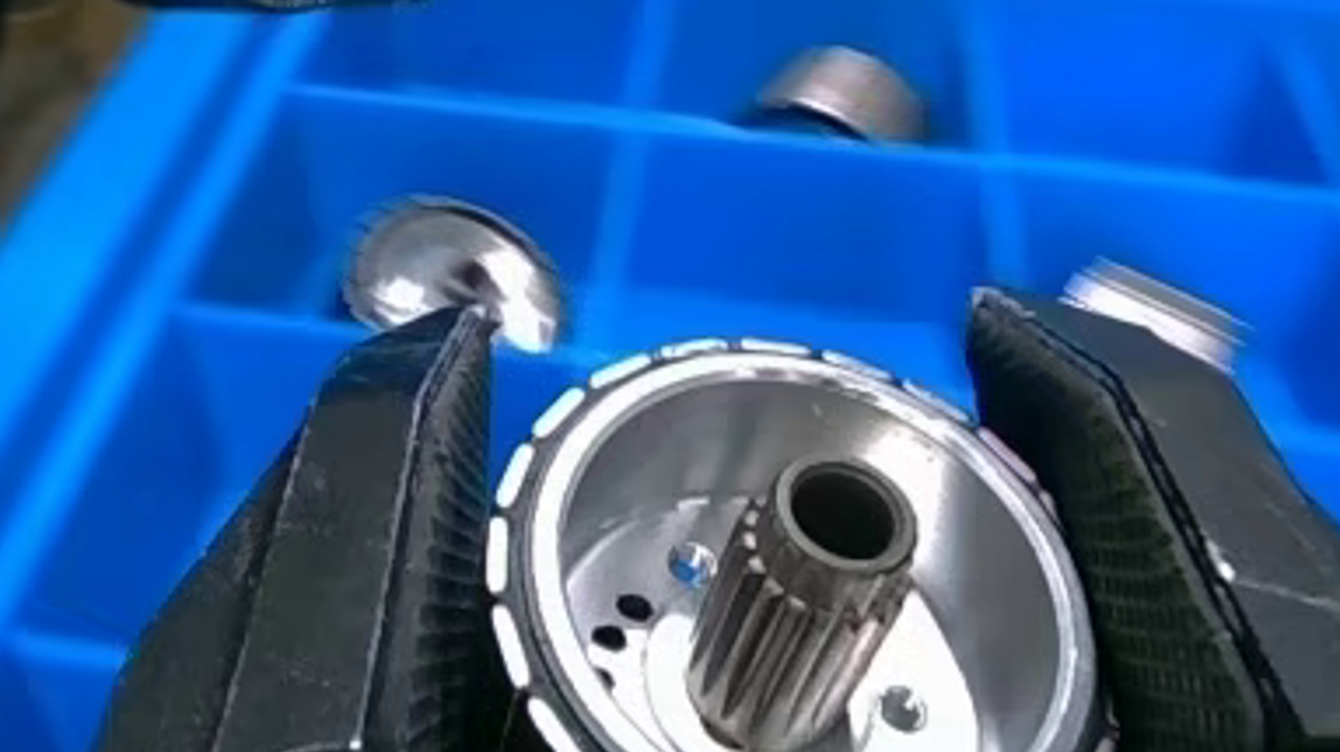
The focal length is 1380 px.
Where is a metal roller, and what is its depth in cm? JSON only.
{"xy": [799, 673], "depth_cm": 7.2}
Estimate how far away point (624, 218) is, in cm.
20.7
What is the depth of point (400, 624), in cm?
6.5
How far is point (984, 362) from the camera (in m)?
0.10
